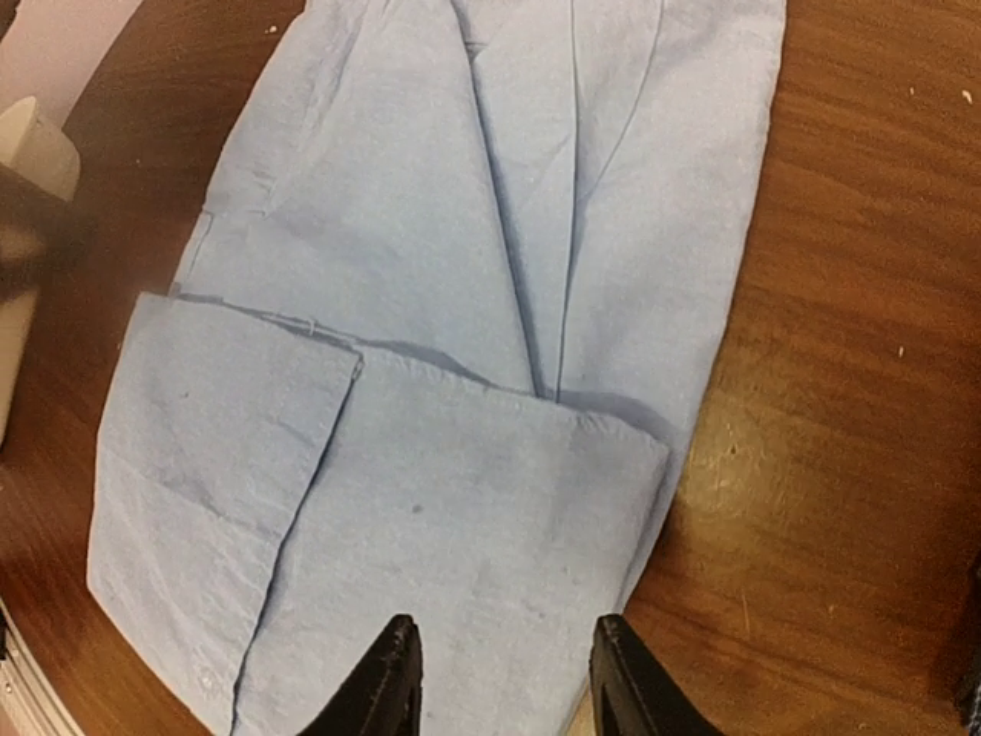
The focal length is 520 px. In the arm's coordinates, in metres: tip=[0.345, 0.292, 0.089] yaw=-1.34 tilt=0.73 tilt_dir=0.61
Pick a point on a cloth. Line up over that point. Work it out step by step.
Cloth: pixel (491, 278)
Where the gripper would land: (570, 589)
Gap right in the image ≈ -0.021 m
Gap up in the image ≈ 0.102 m
Image right, in the arm's axes = (cos(yaw), sin(yaw)) = (cos(-1.34), sin(-1.34)) = (0.229, -0.973)
Image up, in the arm's axes = (-sin(yaw), cos(yaw)) = (0.973, 0.229)
Move = gap right × image right + gap up × image up = -0.021 × (0.229, -0.973) + 0.102 × (0.973, 0.229) = (0.094, 0.044) m
New position = tip + move = (0.345, 0.292) + (0.094, 0.044) = (0.439, 0.336) m
Distance to move = √(0.094² + 0.044²) = 0.104 m
Lined up already (within 0.02 m)? 0.104 ≥ 0.02, so no
